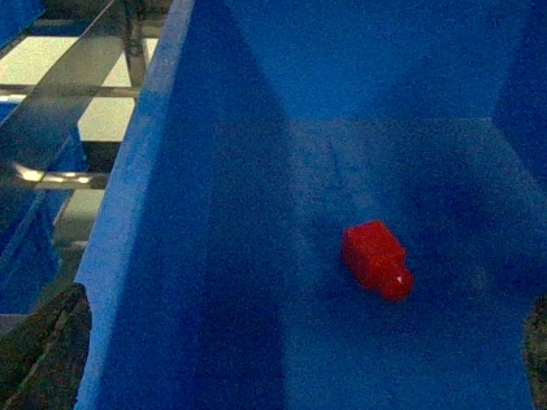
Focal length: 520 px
Prompt: For this image, determine the depth of the red block seen at column 374, row 261. Measure in meters.
Response: Looks like 0.370 m.

Prompt: For this image, determine the depth of the spot at column 259, row 44. Measure in meters.
Response: Looks like 0.537 m.

Prompt: For this image, determine the depth of the spot at column 322, row 277. Measure in meters.
Response: Looks like 0.404 m.

Prompt: For this image, determine the depth of the spot at column 279, row 334. Measure in meters.
Response: Looks like 0.363 m.

Prompt: For this image, determine the depth of the spot at column 498, row 129. Measure in meters.
Response: Looks like 0.579 m.

Prompt: For this image, determine the depth of the spot at column 489, row 323. Measure in meters.
Response: Looks like 0.374 m.

Prompt: Report the depth value at the spot at column 317, row 148. Measure in meters.
Response: It's 0.543 m away.

Prompt: i need the depth for the spot at column 542, row 20
Measure in meters.
Response: 0.506 m, roughly.

